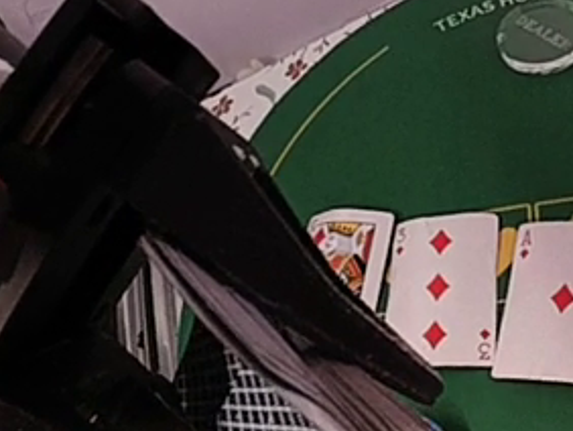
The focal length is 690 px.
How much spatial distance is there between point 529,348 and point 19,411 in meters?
0.253

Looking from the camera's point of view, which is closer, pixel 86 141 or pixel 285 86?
pixel 86 141

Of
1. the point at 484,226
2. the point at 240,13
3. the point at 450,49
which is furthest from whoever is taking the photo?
the point at 240,13

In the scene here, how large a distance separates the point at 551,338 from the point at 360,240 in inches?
4.81

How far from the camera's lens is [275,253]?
0.122 m

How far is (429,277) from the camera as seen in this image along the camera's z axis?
1.165 feet

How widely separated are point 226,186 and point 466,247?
25.9cm

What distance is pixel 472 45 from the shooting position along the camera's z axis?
430mm

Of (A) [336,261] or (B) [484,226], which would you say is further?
(A) [336,261]

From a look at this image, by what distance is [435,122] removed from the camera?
1.349 feet

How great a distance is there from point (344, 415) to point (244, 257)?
0.104 ft

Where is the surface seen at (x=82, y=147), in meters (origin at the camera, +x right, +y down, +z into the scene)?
(-0.037, -0.012, 0.121)

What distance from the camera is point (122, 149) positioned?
0.118 metres

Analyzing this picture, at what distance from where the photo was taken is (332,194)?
16.59 inches

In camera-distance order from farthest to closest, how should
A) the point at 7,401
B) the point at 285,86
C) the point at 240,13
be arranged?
the point at 240,13 > the point at 285,86 > the point at 7,401

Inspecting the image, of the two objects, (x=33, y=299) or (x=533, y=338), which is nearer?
(x=33, y=299)

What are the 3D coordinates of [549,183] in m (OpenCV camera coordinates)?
(0.140, -0.016, 0.351)

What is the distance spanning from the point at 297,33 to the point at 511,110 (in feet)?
0.820

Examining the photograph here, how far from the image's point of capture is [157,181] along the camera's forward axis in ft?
0.381

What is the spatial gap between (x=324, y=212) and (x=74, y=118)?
0.300 metres

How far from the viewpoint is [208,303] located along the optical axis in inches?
4.61

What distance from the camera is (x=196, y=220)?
11.7 centimetres

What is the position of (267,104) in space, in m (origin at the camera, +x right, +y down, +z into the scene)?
(-0.015, -0.079, 0.496)
